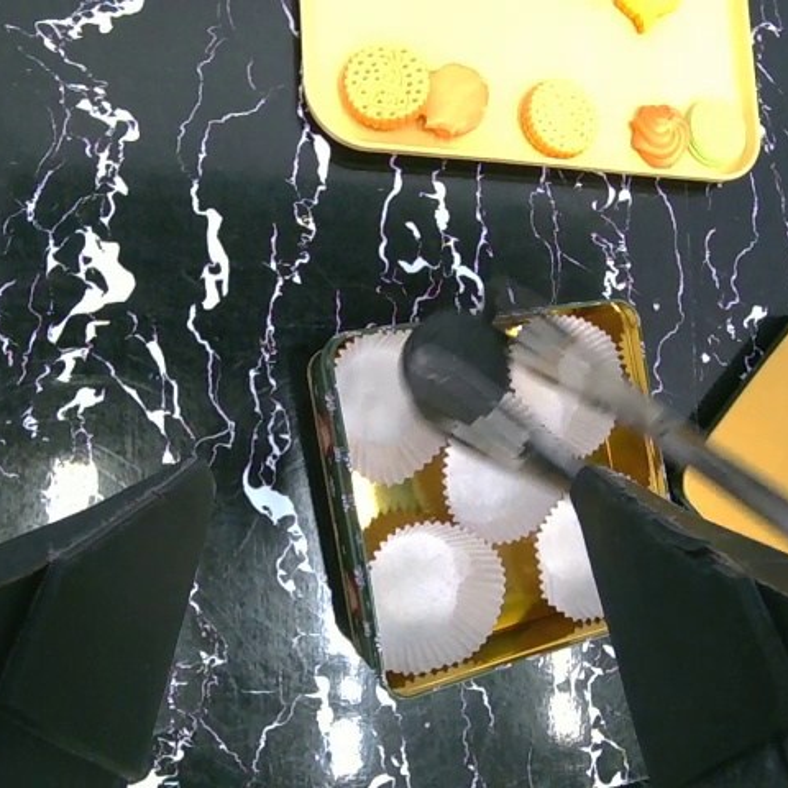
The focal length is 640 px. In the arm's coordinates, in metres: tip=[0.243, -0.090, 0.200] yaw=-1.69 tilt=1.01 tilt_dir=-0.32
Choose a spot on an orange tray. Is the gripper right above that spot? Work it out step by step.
Orange tray: at (532, 40)
Spot straight below the gripper: (289, 475)
Gap right in the image: about 0.139 m
Gap up in the image: about 0.266 m
Image right, in the arm's axes = (cos(yaw), sin(yaw)) = (cos(-1.69), sin(-1.69)) = (-0.119, -0.993)
Image up, in the arm's axes = (-sin(yaw), cos(yaw)) = (0.993, -0.119)
Move = gap right * image right + gap up * image up = 0.139 * (-0.119, -0.993) + 0.266 * (0.993, -0.119) = (0.248, -0.170) m
New position = tip + move = (0.243, -0.090) + (0.248, -0.170) = (0.491, -0.260) m
Length of the move = sqrt(0.248^2 + (-0.170)^2) = 0.301 m
Lined up (within 0.02 m)? 0.301 >= 0.02, so no
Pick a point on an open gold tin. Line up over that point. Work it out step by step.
Open gold tin: at (334, 476)
Spot straight below the gripper: (289, 475)
Gap right in the image: about 0.018 m
Gap up in the image: about 0.000 m
Image right, in the arm's axes = (cos(yaw), sin(yaw)) = (cos(-1.69), sin(-1.69)) = (-0.119, -0.993)
Image up, in the arm's axes = (-sin(yaw), cos(yaw)) = (0.993, -0.119)
Move = gap right * image right + gap up * image up = 0.018 * (-0.119, -0.993) + 0.000 * (0.993, -0.119) = (-0.002, -0.018) m
New position = tip + move = (0.243, -0.090) + (-0.002, -0.018) = (0.241, -0.108) m
Length of the move = sqrt((-0.002)^2 + (-0.018)^2) = 0.018 m
Already lined up (within 0.02 m)? 0.018 < 0.02, so yes
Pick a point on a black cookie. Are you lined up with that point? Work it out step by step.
Black cookie: at (453, 370)
Spot straight below the gripper: (289, 475)
Gap right in the image: about 0.058 m
Gap up in the image: about 0.046 m
Image right, in the arm's axes = (cos(yaw), sin(yaw)) = (cos(-1.69), sin(-1.69)) = (-0.119, -0.993)
Image up, in the arm's axes = (-sin(yaw), cos(yaw)) = (0.993, -0.119)
Move = gap right * image right + gap up * image up = 0.058 * (-0.119, -0.993) + 0.046 * (0.993, -0.119) = (0.039, -0.063) m
New position = tip + move = (0.243, -0.090) + (0.039, -0.063) = (0.282, -0.153) m
Length of the move = sqrt(0.039^2 + (-0.063)^2) = 0.074 m
Lined up (within 0.02 m)? 0.074 >= 0.02, so no
